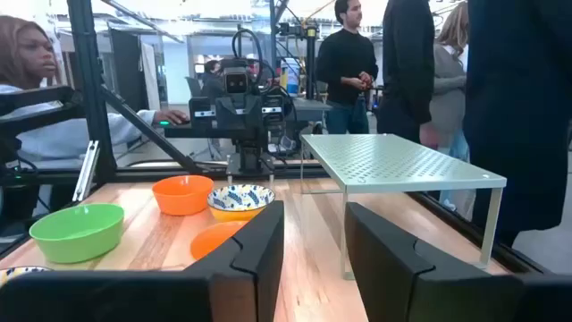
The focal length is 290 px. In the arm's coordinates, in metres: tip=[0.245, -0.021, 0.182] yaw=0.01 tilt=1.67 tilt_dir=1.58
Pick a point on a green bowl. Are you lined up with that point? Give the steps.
Green bowl: at (66, 245)
Spot straight below the gripper: below the picture
Error right in the picture ≈ -0.312 m
Error up in the picture ≈ 0.246 m
Picture right, in the arm's axes = (cos(yaw), sin(yaw)) = (cos(0.01), sin(0.01)) = (1.000, 0.010)
Picture up, in the arm's axes = (-sin(yaw), cos(yaw)) = (-0.010, 1.000)
Move = error right · picture right + error up · picture up = -0.312 · (1.000, 0.010) + 0.246 · (-0.010, 1.000) = (-0.314, 0.243) m
Goal = tip + move = (0.245, -0.021) + (-0.314, 0.243) = (-0.069, 0.222) m
Distance to move = √((-0.314)² + 0.243²) = 0.397 m
Lined up (within 0.02 m)? 0.397 ≥ 0.02, so no
